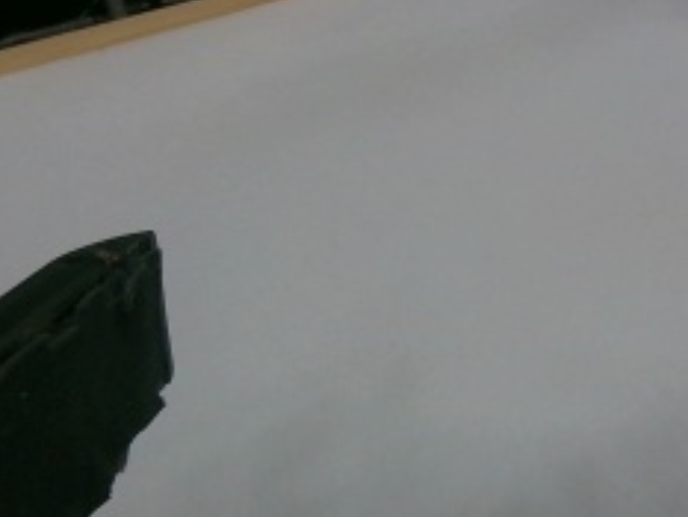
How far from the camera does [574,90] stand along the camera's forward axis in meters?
0.31

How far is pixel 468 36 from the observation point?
370 millimetres

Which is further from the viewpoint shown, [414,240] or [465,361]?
[414,240]

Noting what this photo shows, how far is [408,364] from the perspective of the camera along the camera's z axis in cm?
20.2

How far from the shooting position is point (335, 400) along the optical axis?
0.20 meters

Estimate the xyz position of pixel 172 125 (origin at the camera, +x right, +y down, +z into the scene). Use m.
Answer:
(-0.084, -0.066, 0.329)

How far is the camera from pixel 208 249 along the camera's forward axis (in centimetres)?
25.4

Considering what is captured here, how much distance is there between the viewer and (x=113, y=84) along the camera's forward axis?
0.37 metres

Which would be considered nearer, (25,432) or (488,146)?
(25,432)

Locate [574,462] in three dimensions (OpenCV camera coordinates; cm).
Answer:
(6.3, 5.6, 17.0)

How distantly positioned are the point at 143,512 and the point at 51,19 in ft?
7.23

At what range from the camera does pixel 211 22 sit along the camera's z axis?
424mm

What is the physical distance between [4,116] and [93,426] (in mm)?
330

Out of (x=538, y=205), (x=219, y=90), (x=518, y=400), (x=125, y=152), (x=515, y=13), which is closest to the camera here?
(x=518, y=400)

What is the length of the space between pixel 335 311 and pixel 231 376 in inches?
1.57

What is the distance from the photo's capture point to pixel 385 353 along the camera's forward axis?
0.676 ft

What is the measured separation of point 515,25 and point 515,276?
217mm

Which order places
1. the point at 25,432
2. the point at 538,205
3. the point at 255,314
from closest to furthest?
the point at 25,432
the point at 255,314
the point at 538,205

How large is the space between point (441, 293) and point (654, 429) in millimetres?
81

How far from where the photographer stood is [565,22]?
0.37 metres

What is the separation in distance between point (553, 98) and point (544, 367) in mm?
167

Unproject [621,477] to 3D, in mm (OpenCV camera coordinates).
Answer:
(74, 58, 165)

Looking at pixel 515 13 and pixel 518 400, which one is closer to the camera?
pixel 518 400
